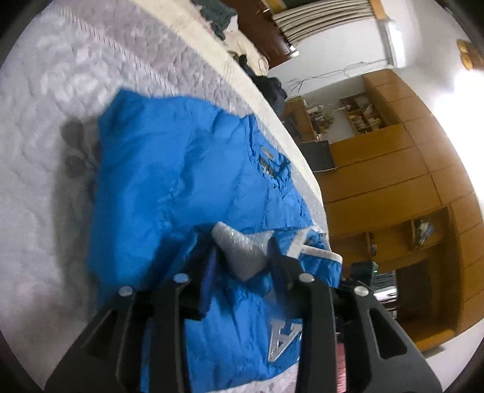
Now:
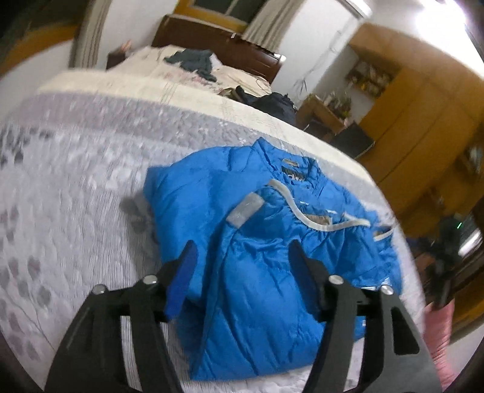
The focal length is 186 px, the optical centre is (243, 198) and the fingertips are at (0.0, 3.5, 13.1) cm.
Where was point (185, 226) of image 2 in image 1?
[141, 192]
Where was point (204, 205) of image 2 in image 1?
[174, 171]
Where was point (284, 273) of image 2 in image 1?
[239, 295]
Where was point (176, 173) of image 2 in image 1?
[155, 111]
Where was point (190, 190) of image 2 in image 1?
[163, 143]
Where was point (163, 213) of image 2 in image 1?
[119, 163]
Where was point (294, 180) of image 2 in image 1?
[265, 174]
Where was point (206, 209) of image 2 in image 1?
[174, 177]
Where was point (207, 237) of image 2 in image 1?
[163, 218]
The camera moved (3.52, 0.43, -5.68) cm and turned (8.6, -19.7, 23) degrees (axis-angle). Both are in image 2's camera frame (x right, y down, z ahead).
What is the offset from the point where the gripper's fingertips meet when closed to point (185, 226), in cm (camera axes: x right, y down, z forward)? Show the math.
Same point in image 1: (141, 192)
Lens distortion: too large to triangulate
Depth by eye ~ 16.3 cm
Right of the camera ~ -5.3 cm
Down from the camera ~ 2.6 cm
From the fingertips = (right, down, depth) - fingertips = (-5.3, 2.6, 16.3) - (0.0, 3.5, 13.1) = (-5.3, -0.9, 3.2) cm
Would the fingertips close on that exact spot? no
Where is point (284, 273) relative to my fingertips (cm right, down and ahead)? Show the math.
Same point in image 1: (239, 295)
Lens distortion: large, but it mostly cancels out here
Corrected for the turn = (239, 295) rotated by (-8.6, 19.7, -23) degrees = (361, 324)
Shift in x = 361 - 284 = 77 px
Pixels from centre = 361 - 243 = 118 px
Depth = (focal length * move right - pixels from centre * move ahead) / shift = (186 * 3.52 - 118 * (-5.68)) / 77 = (654.72 - (-670.24)) / 77 = 1324.96 / 77 = 17.2 cm
Right of the camera ~ 4.1 cm
Down from the camera ~ 7.4 cm
From the fingertips = (right, down, depth) - fingertips = (4.1, 7.4, 17.2) - (0.0, 3.5, 13.1) = (4.1, 3.9, 4.1) cm
Would the fingertips close on that exact spot? no
